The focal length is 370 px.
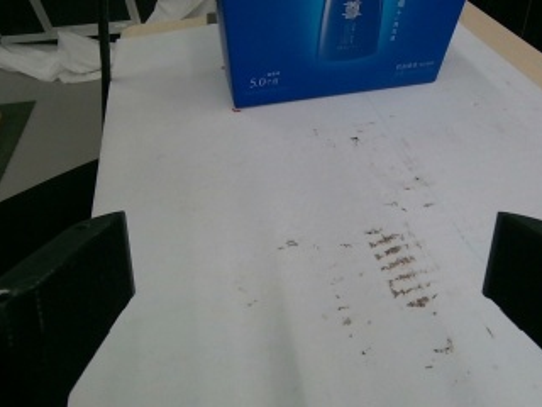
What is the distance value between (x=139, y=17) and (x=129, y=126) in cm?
164.1

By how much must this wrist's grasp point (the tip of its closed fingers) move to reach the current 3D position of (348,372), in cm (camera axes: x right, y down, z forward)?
(3.9, 10.1, 12.1)

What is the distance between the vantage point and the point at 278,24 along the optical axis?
352 millimetres

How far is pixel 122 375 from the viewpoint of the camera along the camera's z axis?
0.237 metres

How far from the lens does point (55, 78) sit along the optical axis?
166.3 cm

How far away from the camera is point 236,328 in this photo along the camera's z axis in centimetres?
25.4

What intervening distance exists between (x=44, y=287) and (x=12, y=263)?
1.370ft

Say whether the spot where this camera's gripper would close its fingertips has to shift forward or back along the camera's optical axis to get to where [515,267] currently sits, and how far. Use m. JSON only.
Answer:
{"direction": "back", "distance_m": 0.027}

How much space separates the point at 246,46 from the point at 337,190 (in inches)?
6.65

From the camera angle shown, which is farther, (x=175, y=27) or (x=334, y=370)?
(x=175, y=27)

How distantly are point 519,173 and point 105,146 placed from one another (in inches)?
15.97

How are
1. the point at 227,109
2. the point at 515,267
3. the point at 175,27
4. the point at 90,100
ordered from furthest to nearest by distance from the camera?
the point at 90,100 > the point at 175,27 > the point at 227,109 > the point at 515,267

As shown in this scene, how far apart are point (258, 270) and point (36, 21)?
1.999 meters

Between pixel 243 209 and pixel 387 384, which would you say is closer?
pixel 387 384

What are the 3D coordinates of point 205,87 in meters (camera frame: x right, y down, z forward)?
(-0.079, -0.141, 0.447)

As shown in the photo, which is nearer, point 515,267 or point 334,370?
point 515,267

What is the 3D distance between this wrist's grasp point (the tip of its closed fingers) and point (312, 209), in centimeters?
20.8

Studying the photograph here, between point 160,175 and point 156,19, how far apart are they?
1.648 metres

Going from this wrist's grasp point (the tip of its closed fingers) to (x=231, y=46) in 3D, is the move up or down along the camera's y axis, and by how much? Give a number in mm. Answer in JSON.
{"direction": "up", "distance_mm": 160}

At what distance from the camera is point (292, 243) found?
0.976 ft

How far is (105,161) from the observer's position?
0.367m

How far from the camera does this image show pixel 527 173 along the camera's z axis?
33.8cm

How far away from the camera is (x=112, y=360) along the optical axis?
243mm

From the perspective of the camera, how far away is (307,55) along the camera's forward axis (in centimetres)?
38.1

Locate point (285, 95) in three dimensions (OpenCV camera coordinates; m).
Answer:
(0.016, -0.120, 0.412)

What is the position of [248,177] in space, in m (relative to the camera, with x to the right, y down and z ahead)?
(-0.021, -0.025, 0.347)

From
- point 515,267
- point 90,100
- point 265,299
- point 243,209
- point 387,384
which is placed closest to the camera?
point 515,267
